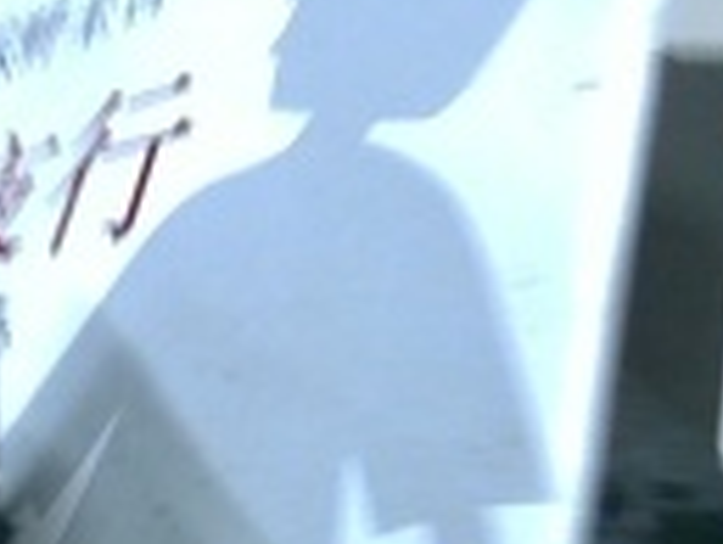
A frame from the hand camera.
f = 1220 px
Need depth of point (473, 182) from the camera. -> approx. 9.1 centimetres
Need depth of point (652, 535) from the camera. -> approx. 7.7 centimetres
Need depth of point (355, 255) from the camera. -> approx. 9.5 centimetres
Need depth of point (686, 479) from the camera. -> approx. 8.1 centimetres
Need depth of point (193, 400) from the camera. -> approx. 9.9 centimetres
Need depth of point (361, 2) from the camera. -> approx. 11.4 centimetres
